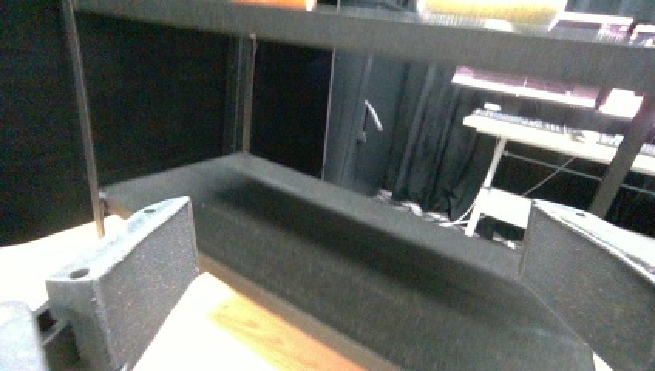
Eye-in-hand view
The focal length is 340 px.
Operator: In this picture, how far from the camera is pixel (x=374, y=73)?
(A) 5.7 ft
(B) 14.0 ft
(C) 21.9 ft
(D) 8.9 ft
Robot: A
Operator: In this picture, how far from the camera is pixel (x=533, y=354) in feet?
Robot: 0.6 ft
Operator: In this picture, how far from the camera is pixel (x=212, y=228)?
(A) 0.8 ft
(B) 0.5 ft
(C) 1.2 ft
Robot: A
Operator: In this picture, how far from the camera is pixel (x=203, y=47)?
(A) 4.3 ft
(B) 8.7 ft
Robot: A
Operator: In this picture, how far from the camera is pixel (x=360, y=98)?
(A) 2.7 ft
(B) 5.6 ft
Robot: B
Operator: In this picture, how far from the camera is pixel (x=373, y=166)?
(A) 3.5 ft
(B) 6.9 ft
Robot: B
Operator: Could you check if pixel (x=295, y=260) is closer to the camera than 0.5 ft?
(A) No
(B) Yes
Robot: A
